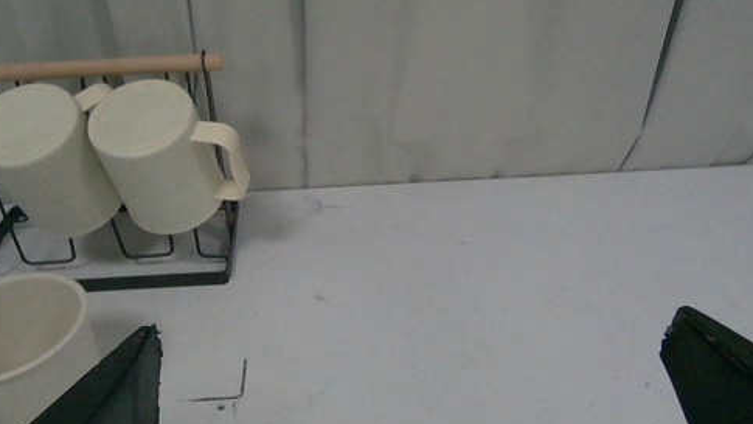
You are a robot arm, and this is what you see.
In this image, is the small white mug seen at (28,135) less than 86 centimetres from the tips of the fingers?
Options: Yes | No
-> Yes
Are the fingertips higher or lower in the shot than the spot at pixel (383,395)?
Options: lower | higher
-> higher
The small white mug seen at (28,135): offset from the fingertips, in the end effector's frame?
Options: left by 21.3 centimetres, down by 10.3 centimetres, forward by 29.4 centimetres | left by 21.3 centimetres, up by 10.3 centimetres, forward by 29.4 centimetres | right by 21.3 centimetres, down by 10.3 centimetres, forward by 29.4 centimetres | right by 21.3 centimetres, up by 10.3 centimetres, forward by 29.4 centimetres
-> left by 21.3 centimetres, down by 10.3 centimetres, forward by 29.4 centimetres
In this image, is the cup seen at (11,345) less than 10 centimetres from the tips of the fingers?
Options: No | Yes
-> No
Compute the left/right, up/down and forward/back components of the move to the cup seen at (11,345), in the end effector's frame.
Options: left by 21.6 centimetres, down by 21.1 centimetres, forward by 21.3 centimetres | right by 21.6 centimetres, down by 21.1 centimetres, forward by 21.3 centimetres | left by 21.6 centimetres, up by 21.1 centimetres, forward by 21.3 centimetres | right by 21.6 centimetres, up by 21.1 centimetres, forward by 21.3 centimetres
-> left by 21.6 centimetres, down by 21.1 centimetres, forward by 21.3 centimetres
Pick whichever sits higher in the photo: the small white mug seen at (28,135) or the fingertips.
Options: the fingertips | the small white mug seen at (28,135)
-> the small white mug seen at (28,135)
